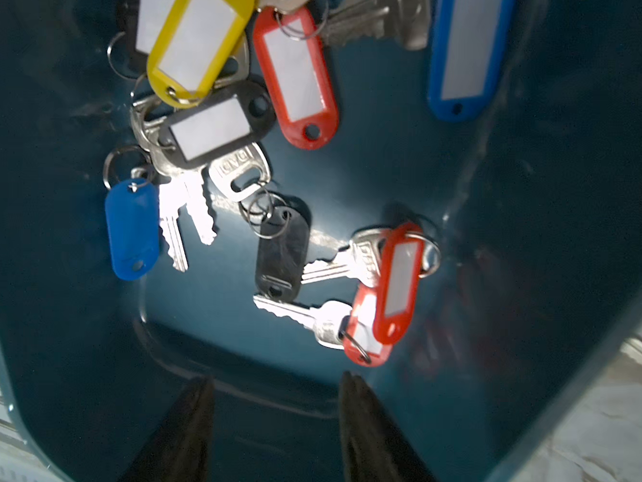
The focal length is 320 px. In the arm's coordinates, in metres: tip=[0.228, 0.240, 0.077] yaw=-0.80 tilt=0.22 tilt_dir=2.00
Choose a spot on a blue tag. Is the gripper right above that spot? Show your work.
Blue tag: at (132, 208)
Spot straight below the gripper: (308, 273)
Error right in the image ≈ -0.074 m
Error up in the image ≈ 0.031 m
Image right, in the arm's axes = (cos(yaw), sin(yaw)) = (cos(-0.80), sin(-0.80)) = (0.697, -0.717)
Image up, in the arm's axes = (-sin(yaw), cos(yaw)) = (0.717, 0.697)
Move = error right × image right + error up × image up = -0.074 × (0.697, -0.717) + 0.031 × (0.717, 0.697) = (-0.029, 0.075) m
New position = tip + move = (0.228, 0.240) + (-0.029, 0.075) = (0.199, 0.315) m
Length of the move = √((-0.029)² + 0.075²) = 0.080 m
Lined up (within 0.02 m)? 0.080 ≥ 0.02, so no
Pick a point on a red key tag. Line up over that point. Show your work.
Red key tag: at (357, 336)
Spot straight below the gripper: (308, 273)
Error right in the image ≈ 0.024 m
Error up in the image ≈ -0.027 m
Image right, in the arm's axes = (cos(yaw), sin(yaw)) = (cos(-0.80), sin(-0.80)) = (0.697, -0.717)
Image up, in the arm's axes = (-sin(yaw), cos(yaw)) = (0.717, 0.697)
Move = error right × image right + error up × image up = 0.024 × (0.697, -0.717) + (-0.027) × (0.717, 0.697) = (-0.003, -0.036) m
New position = tip + move = (0.228, 0.240) + (-0.003, -0.036) = (0.225, 0.204) m
Length of the move = √((-0.003)² + (-0.036)²) = 0.036 m
Lined up before moving (within 0.02 m)? 0.036 ≥ 0.02, so no
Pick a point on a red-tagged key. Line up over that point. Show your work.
Red-tagged key: at (292, 63)
Spot straight below the gripper: (308, 273)
Error right in the image ≈ -0.008 m
Error up in the image ≈ 0.084 m
Image right, in the arm's axes = (cos(yaw), sin(yaw)) = (cos(-0.80), sin(-0.80)) = (0.697, -0.717)
Image up, in the arm's axes = (-sin(yaw), cos(yaw)) = (0.717, 0.697)
Move = error right × image right + error up × image up = -0.008 × (0.697, -0.717) + 0.084 × (0.717, 0.697) = (0.055, 0.064) m
New position = tip + move = (0.228, 0.240) + (0.055, 0.064) = (0.283, 0.304) m
Length of the move = √(0.055² + 0.064²) = 0.084 m
Lined up before moving (within 0.02 m)? 0.084 ≥ 0.02, so no
